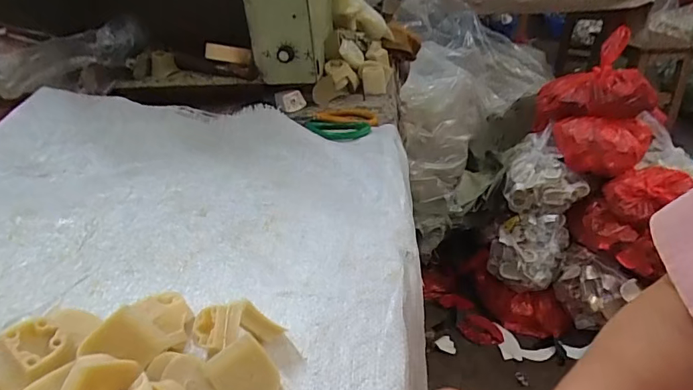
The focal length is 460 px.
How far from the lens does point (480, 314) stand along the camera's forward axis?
127.3 centimetres

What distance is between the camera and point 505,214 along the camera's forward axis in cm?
133.4

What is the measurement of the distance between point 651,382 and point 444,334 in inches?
41.12

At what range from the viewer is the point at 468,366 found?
1148 millimetres

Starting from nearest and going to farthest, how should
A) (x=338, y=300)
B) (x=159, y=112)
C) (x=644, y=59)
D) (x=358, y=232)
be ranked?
(x=338, y=300) → (x=358, y=232) → (x=159, y=112) → (x=644, y=59)

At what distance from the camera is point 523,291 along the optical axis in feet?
4.043

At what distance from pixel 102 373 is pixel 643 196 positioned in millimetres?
1178

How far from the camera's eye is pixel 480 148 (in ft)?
4.749

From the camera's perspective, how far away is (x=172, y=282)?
42.2 cm

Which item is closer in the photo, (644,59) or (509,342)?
(509,342)

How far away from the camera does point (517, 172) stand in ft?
4.124

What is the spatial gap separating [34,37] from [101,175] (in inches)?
13.95

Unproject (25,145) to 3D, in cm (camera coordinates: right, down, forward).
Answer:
(-45.2, -6.9, 64.5)

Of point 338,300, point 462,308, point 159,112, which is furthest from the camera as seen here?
point 462,308

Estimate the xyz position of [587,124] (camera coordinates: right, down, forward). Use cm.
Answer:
(61.8, -18.1, 117.7)

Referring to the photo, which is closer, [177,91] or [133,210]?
[133,210]

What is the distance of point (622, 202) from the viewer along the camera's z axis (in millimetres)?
1095

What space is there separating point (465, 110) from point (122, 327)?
1171mm

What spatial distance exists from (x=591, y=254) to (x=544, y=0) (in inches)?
38.33

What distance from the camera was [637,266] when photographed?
1.098 meters

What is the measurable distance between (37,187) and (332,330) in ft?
1.482

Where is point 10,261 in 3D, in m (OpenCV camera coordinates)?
(-0.339, 0.067, 0.463)

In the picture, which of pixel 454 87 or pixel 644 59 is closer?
pixel 454 87
